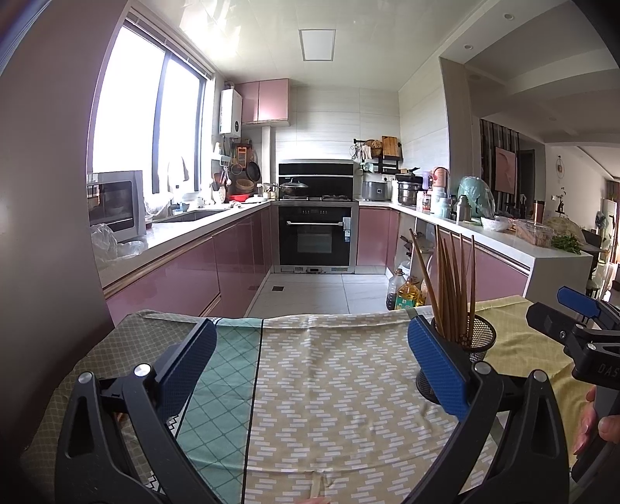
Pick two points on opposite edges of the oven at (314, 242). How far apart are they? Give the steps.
Real size ≈ 77.0 cm
Edges: (314, 273), (315, 201)
Size in pixels = √((315 - 314)² + (273 - 201)²) = 72 px
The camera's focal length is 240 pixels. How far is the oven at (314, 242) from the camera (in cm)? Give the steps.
Depth = focal length · real size / size in pixels = 240 · 77.0 / 72 = 256.7 cm
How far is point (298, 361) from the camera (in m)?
0.325
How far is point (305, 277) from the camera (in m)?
2.492
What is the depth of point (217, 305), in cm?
113.2
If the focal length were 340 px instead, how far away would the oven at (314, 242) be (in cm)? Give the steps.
Depth = focal length · real size / size in pixels = 340 · 77.0 / 72 = 363.6 cm
